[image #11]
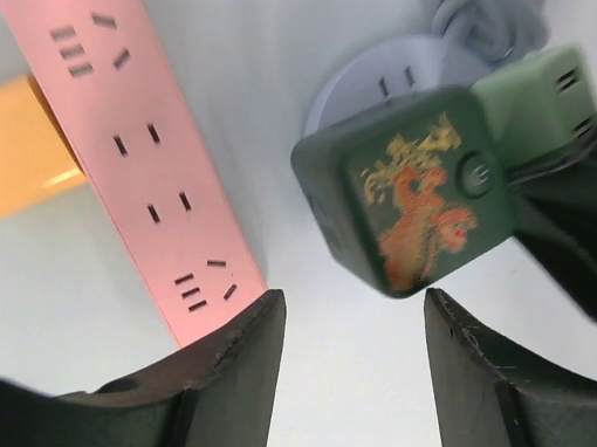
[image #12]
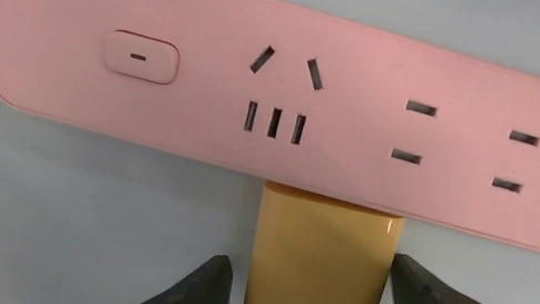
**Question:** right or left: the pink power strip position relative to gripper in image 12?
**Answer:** Right

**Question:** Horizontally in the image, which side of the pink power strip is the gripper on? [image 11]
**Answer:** Right

